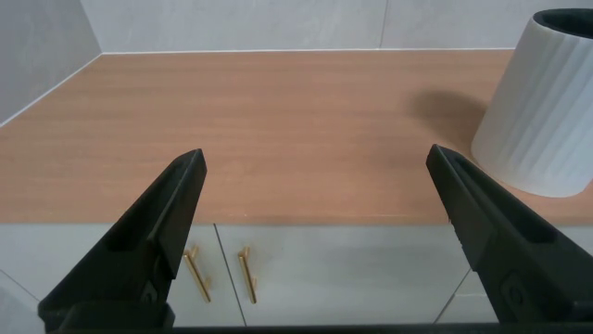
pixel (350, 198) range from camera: 0.407 m.
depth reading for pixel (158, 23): 0.799 m.
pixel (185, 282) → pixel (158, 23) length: 0.679 m.
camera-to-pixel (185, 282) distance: 0.511 m.
